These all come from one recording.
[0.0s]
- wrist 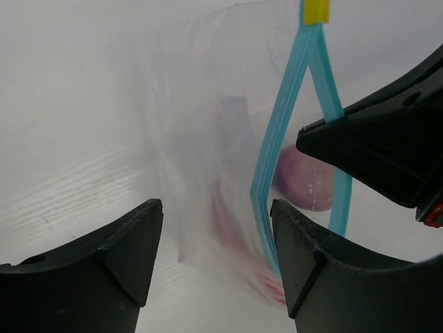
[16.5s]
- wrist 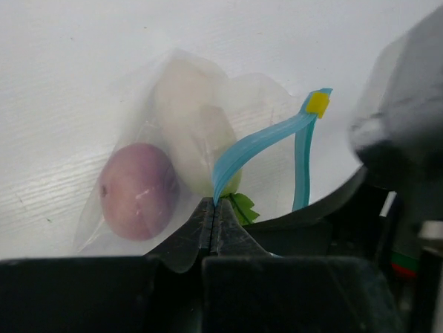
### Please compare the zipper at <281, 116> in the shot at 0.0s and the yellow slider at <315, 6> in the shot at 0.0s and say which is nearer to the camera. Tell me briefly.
Looks like the yellow slider.

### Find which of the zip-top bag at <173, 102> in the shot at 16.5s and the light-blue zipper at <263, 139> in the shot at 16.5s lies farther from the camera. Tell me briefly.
Looks like the zip-top bag.

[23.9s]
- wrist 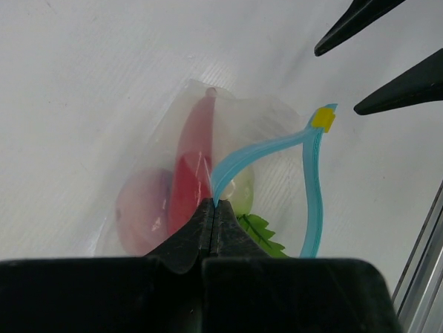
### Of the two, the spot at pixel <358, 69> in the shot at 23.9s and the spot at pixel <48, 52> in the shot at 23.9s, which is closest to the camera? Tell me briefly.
Looks like the spot at pixel <48, 52> in the shot at 23.9s.

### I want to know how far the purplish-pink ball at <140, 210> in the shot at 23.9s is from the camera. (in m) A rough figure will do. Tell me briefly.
Somewhere near 0.28 metres.

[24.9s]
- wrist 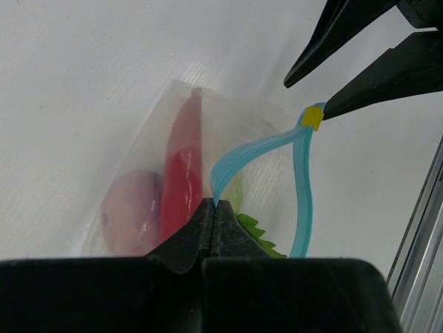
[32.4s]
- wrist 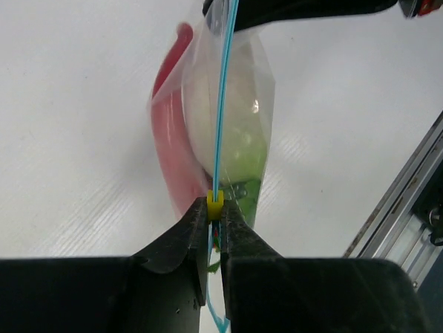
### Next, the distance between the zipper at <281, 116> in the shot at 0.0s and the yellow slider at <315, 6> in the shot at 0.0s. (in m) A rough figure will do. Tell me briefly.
0.06 metres or so.

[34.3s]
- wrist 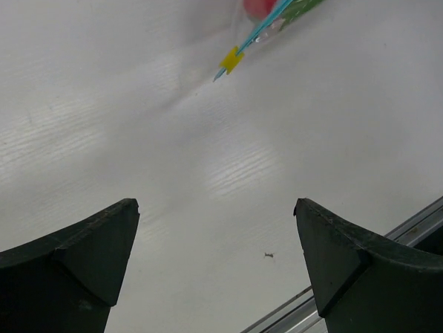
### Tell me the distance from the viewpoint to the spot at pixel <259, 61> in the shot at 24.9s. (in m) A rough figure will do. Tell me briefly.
It's roughly 0.33 metres from the lens.

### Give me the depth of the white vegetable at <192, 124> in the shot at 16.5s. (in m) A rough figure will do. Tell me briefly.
Roughly 0.28 metres.

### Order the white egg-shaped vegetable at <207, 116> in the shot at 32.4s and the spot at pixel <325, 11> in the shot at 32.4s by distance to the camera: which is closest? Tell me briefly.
It's the spot at pixel <325, 11> in the shot at 32.4s.

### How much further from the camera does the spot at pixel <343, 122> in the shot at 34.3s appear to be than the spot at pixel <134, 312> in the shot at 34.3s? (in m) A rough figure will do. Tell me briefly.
by 0.05 metres

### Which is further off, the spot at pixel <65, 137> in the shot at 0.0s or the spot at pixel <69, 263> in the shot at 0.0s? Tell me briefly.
The spot at pixel <65, 137> in the shot at 0.0s is the more distant one.

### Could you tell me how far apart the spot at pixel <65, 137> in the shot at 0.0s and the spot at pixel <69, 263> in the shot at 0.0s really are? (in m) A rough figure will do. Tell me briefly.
I get 0.25 metres.

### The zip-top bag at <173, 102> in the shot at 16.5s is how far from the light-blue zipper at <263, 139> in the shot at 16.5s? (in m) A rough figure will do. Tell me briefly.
About 0.14 metres.

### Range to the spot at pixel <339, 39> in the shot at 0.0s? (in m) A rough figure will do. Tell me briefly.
Looks like 0.35 metres.

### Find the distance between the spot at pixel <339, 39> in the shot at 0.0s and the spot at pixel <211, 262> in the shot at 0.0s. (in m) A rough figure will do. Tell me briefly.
0.31 metres or so.

